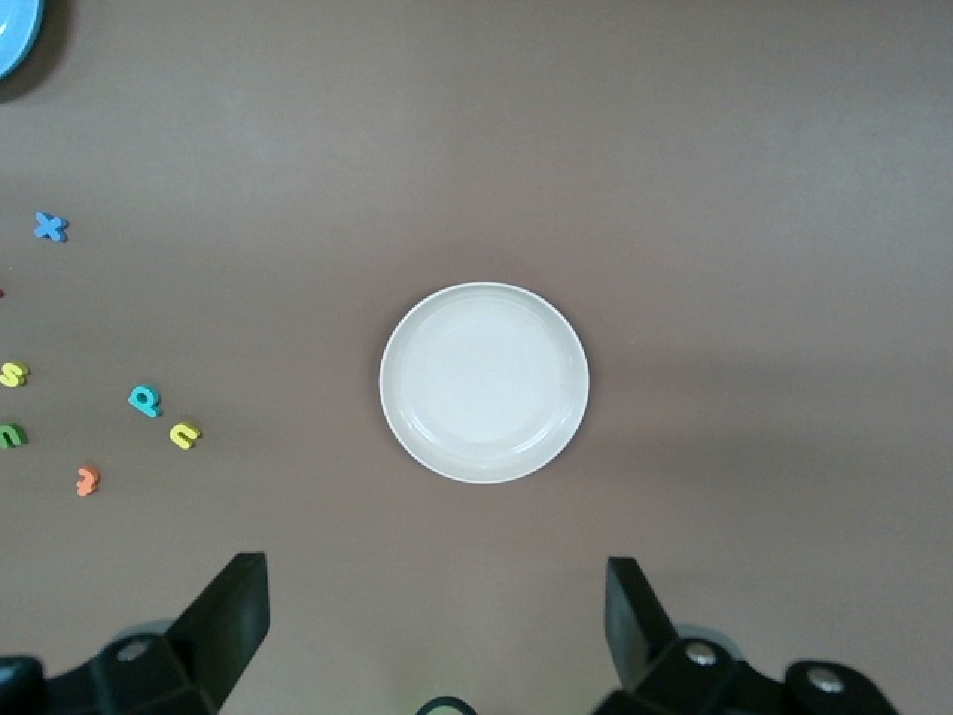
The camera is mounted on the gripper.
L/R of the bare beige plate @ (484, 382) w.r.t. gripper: right
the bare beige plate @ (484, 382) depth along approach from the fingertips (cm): 41
